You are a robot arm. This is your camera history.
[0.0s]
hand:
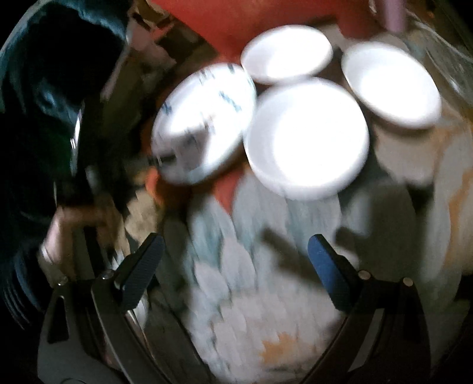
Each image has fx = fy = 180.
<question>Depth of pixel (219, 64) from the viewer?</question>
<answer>31.0 centimetres.</answer>
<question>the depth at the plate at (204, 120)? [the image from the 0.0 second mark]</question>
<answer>27.1 centimetres.</answer>
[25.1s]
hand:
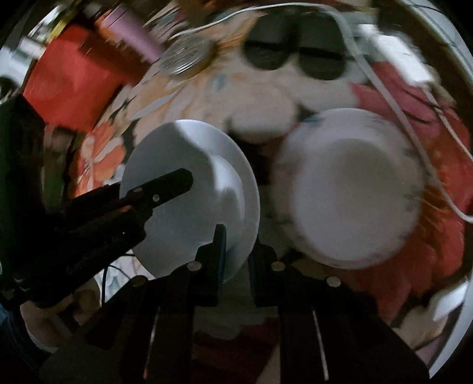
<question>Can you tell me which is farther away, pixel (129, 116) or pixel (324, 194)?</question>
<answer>Pixel (129, 116).</answer>
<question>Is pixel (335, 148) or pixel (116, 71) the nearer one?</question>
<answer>Pixel (335, 148).</answer>
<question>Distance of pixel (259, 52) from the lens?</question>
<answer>28.0 centimetres.</answer>
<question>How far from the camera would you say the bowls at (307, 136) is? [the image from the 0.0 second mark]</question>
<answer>17.5 centimetres.</answer>
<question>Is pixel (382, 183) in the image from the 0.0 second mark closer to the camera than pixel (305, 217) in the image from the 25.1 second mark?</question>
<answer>Yes.</answer>
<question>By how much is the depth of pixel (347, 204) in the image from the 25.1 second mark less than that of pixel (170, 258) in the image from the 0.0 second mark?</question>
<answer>6.6 centimetres.</answer>
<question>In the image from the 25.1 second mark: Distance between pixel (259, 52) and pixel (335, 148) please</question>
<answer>24.1 centimetres.</answer>
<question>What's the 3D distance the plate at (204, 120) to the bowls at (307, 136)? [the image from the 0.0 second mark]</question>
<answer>16.5 centimetres.</answer>
